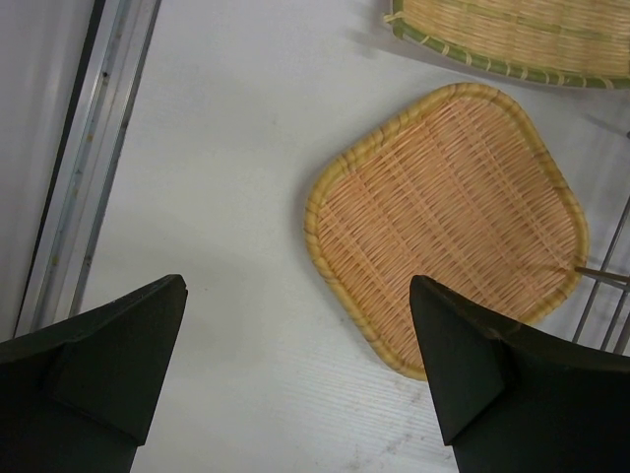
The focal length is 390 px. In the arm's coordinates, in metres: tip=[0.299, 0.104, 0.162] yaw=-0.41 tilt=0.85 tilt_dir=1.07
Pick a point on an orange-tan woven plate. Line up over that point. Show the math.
Orange-tan woven plate: pixel (448, 217)
Where the gripper would land: (288, 254)
Offset right in the picture: about 0.128 m
Offset up in the picture: about 0.028 m
Picture right, in the arm's axes = (cos(yaw), sin(yaw)) = (cos(-0.41), sin(-0.41)) = (0.917, -0.399)
Picture up, in the arm's axes = (-sin(yaw), cos(yaw)) = (0.399, 0.917)
Move = offset right * picture right + offset up * picture up = 0.128 * (0.917, -0.399) + 0.028 * (0.399, 0.917) = (0.129, -0.025) m
Target = tip + move = (0.299, 0.104) + (0.129, -0.025) = (0.428, 0.079) m
Length of the move = sqrt(0.129^2 + (-0.025)^2) = 0.131 m
Lined up already (within 0.02 m)? 0.131 >= 0.02, so no
